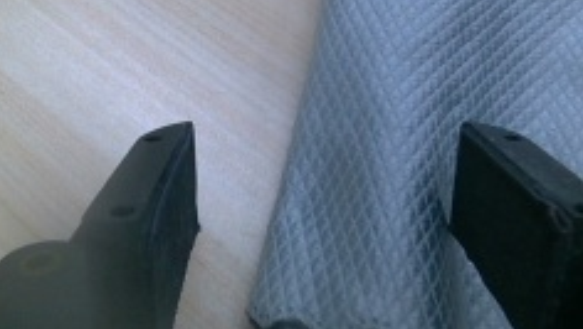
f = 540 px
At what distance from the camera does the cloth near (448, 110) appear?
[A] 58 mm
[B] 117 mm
B
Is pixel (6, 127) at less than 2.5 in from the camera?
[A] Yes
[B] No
B
